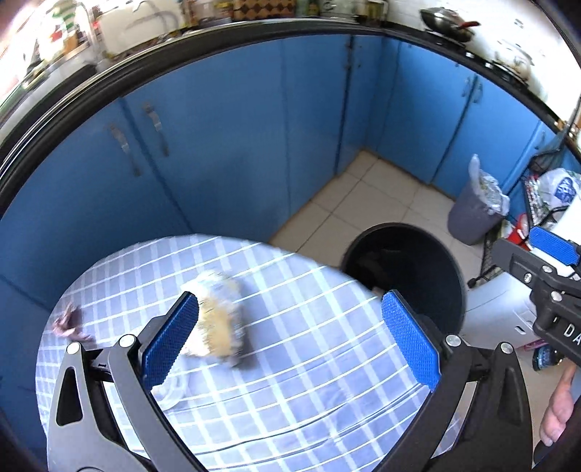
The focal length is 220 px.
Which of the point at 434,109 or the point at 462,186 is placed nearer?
the point at 434,109

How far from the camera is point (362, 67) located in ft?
2.23

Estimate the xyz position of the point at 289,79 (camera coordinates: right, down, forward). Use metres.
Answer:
(0.001, -0.396, 0.478)

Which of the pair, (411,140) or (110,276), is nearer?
(110,276)

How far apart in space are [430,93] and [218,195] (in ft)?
3.34

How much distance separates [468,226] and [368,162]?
68.0 centimetres

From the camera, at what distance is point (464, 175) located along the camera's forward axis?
2.899 feet

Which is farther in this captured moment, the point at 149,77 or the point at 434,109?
the point at 434,109

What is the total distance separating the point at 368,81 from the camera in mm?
798

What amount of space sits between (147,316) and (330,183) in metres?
1.06

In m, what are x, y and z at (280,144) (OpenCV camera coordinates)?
(-0.026, -0.261, 0.619)

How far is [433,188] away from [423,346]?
1358mm

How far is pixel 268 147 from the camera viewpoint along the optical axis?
58.4 centimetres

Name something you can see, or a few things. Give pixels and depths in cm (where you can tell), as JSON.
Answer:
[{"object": "small dark reddish scrap", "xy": [69, 323]}, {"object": "checked tablecloth", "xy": [309, 363], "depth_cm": 17.1}]

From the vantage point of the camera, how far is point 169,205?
1.371 ft

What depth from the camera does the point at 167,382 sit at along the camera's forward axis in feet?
0.50

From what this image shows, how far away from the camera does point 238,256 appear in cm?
22.9

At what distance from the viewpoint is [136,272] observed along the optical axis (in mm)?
217
